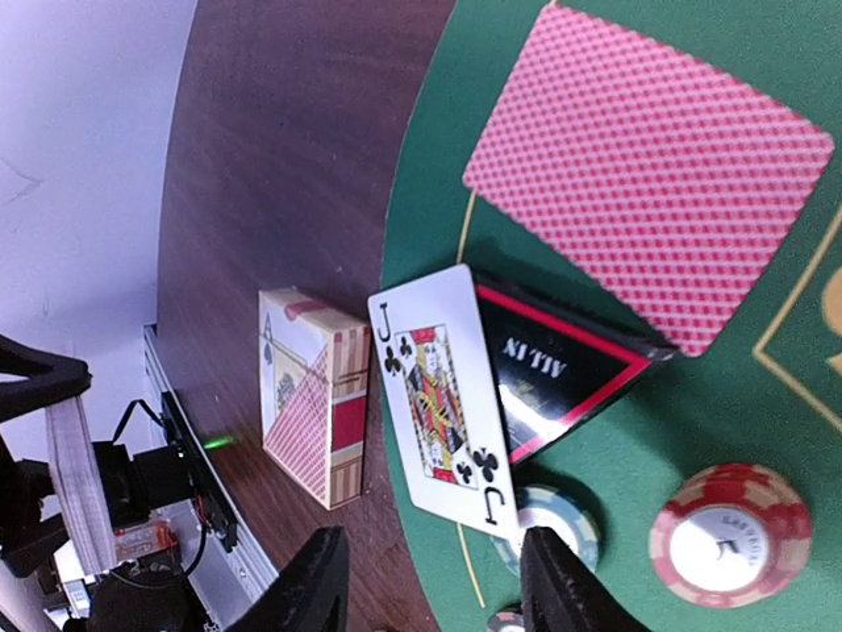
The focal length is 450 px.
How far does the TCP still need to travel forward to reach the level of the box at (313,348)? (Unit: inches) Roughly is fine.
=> 4 inches.
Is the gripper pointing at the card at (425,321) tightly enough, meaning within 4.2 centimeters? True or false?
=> True.
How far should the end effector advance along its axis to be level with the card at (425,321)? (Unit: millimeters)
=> 71 millimeters.
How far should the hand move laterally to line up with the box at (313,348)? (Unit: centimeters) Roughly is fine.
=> Left by 5 centimeters.
